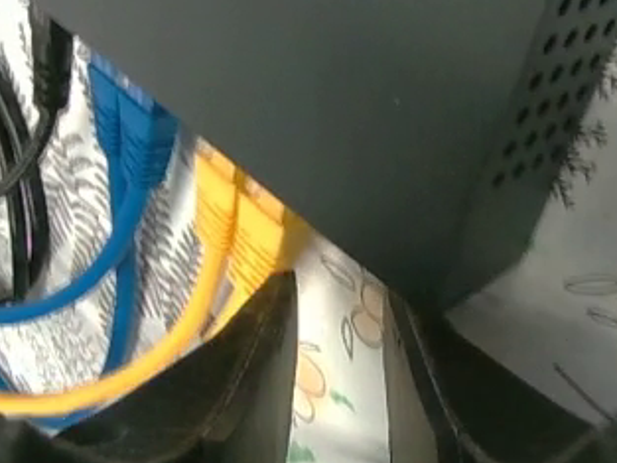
front-most of the surface at (150, 148), the surface at (397, 304): The surface at (397, 304)
the surface at (420, 24) distance to camera: 9.7cm
measured depth of the surface at (93, 160): 23.2cm
